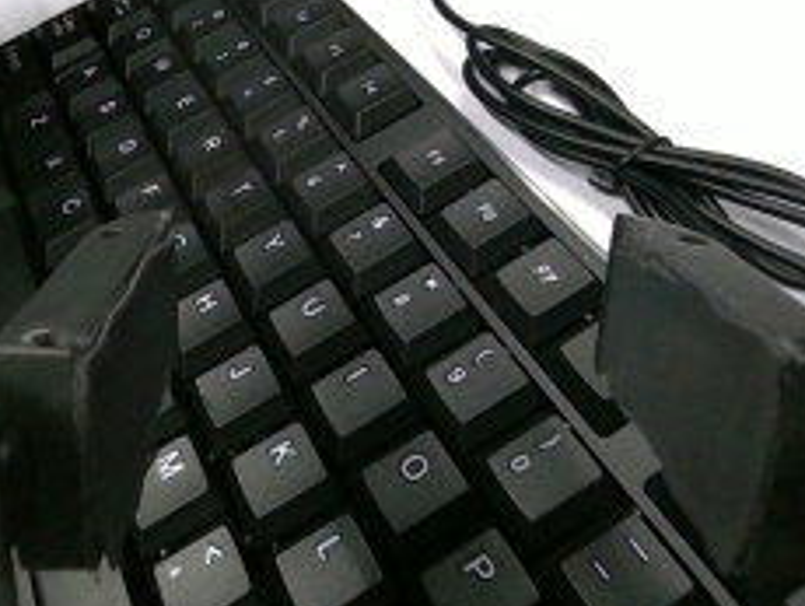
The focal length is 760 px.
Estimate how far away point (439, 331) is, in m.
0.143
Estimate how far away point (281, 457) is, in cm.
13.5
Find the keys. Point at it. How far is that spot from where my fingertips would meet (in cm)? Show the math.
Where the fingertips would meet: at (374, 251), depth: about 11.2 cm
Keys: at (278, 250), depth: about 16.3 cm
Ahead = object depth - fingertip depth = 16.3 - 11.2 = 5.1 cm
Right of the fingertips: about -1.7 cm
Down from the fingertips: about 0.3 cm
Total distance = sqrt(ahead^2 + right^2 + down^2) = sqrt(5.1^2 + (-1.7)^2 + 0.3^2) = 5.4 cm
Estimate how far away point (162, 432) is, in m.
0.146
